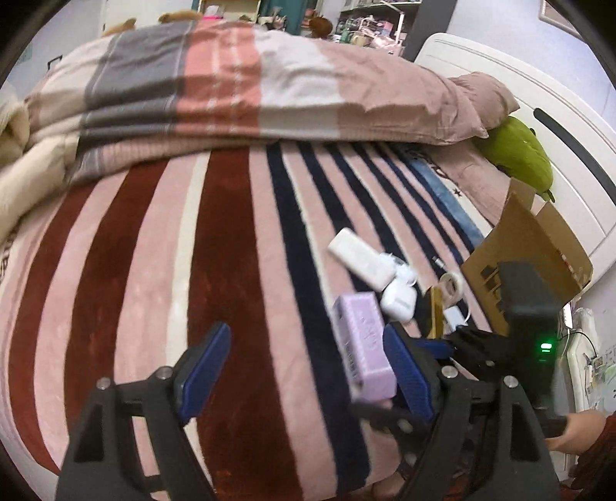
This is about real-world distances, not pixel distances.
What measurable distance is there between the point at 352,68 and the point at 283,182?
35.0 cm

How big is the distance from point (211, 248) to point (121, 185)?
8.66 inches

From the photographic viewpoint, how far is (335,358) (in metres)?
0.206

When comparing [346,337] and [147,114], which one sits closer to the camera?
[346,337]

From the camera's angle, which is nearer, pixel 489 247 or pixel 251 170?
pixel 489 247

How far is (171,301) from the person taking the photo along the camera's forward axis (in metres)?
0.200

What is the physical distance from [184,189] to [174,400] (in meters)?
0.314

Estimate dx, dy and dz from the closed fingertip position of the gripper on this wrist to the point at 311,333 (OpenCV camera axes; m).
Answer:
(0.005, 0.034, 0.086)

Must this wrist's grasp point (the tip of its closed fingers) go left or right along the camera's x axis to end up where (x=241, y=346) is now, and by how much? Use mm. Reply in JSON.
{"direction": "left", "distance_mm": 57}

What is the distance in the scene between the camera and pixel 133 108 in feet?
0.848

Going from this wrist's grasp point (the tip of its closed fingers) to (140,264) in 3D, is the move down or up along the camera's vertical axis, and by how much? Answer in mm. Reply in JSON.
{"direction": "up", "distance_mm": 31}

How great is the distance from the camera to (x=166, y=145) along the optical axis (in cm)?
32.5

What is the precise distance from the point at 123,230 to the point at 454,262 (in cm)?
48.6

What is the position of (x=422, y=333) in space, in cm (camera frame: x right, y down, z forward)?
(13.5, 8.5, 24.4)

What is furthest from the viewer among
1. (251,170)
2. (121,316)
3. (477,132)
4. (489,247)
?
(477,132)

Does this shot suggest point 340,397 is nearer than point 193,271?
Yes

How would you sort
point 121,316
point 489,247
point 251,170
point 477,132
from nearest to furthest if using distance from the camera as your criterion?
point 121,316
point 489,247
point 251,170
point 477,132

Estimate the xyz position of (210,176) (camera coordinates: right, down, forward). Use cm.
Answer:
(-15.2, -13.3, 33.2)

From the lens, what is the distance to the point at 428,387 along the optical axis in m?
0.066

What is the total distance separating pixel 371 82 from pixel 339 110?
13.3 cm

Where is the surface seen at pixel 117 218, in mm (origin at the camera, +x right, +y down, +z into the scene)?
(-255, -57, 239)

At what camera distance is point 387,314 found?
0.811 feet

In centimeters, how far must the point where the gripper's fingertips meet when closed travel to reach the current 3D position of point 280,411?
9.7

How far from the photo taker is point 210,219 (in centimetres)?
27.7

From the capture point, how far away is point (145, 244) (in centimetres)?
22.9

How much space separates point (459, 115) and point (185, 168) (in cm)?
64.7

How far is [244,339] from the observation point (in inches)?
7.77
